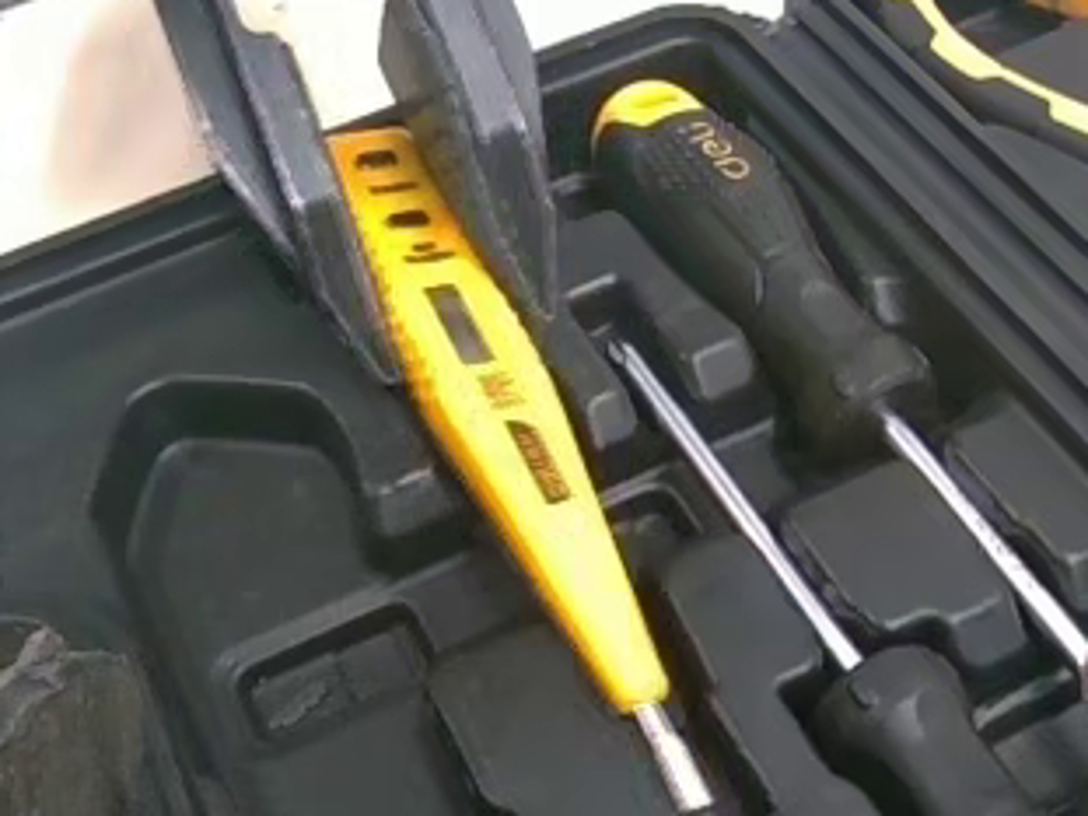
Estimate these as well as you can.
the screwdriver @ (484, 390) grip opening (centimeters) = 1.6
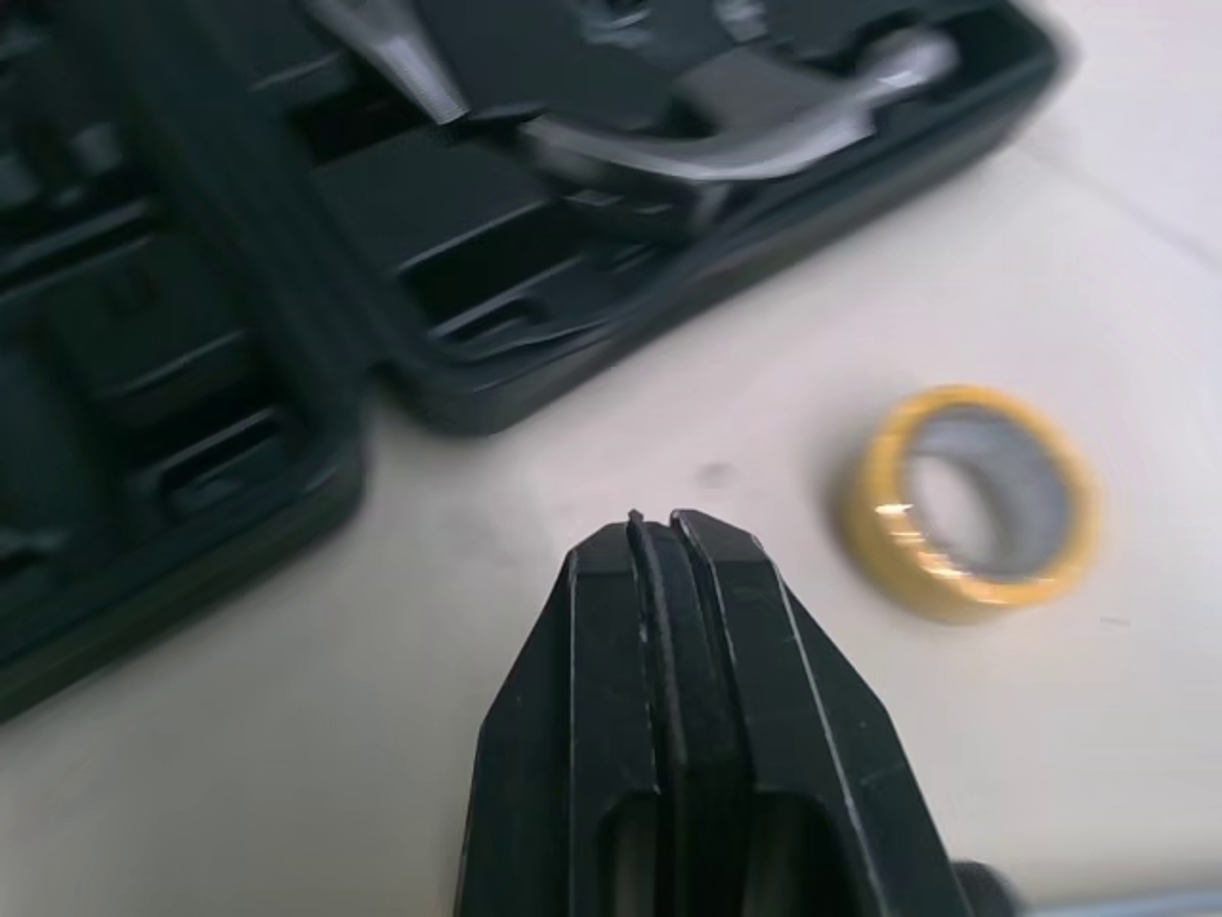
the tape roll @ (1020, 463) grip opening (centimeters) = 4.4
